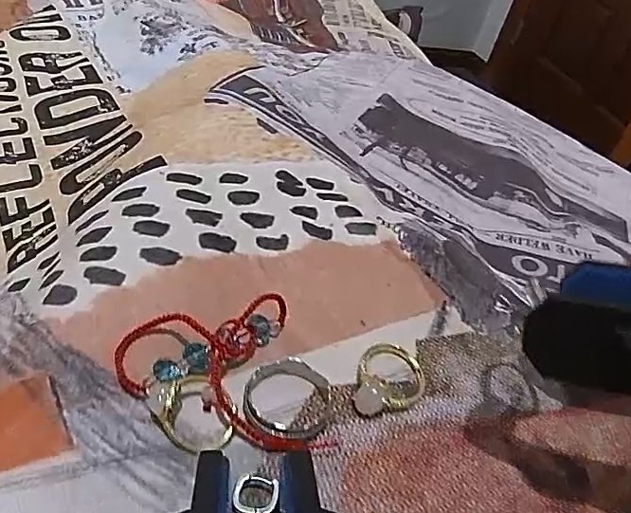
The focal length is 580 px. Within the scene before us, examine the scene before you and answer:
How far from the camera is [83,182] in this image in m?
0.224

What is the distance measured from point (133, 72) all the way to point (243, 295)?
20.0cm

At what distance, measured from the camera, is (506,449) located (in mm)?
143

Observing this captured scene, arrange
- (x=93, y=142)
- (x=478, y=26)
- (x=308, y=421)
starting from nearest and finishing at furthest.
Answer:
(x=308, y=421)
(x=93, y=142)
(x=478, y=26)

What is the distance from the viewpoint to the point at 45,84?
29.1 centimetres

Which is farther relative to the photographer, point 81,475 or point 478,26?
point 478,26

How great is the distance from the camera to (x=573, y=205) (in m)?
0.319

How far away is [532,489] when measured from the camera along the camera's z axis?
129 mm

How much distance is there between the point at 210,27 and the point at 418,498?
398mm

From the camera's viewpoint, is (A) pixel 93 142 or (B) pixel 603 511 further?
(A) pixel 93 142

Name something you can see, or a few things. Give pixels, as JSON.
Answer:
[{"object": "red cord bracelet", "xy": [206, 344]}, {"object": "small silver ring", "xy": [255, 496]}, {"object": "wide silver ring", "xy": [288, 398]}, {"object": "gold stone ring", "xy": [387, 370]}, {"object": "newspaper-print cover", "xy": [87, 169]}]

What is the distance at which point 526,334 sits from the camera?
0.395 feet

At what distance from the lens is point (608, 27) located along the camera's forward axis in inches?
67.53

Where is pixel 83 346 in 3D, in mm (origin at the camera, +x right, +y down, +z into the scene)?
(-58, 22, 137)

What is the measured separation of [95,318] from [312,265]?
0.229 feet

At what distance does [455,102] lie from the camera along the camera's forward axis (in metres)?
0.385

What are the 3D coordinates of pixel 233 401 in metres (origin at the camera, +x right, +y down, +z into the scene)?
(-0.020, 0.035, 0.138)

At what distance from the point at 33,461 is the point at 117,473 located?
0.76 inches
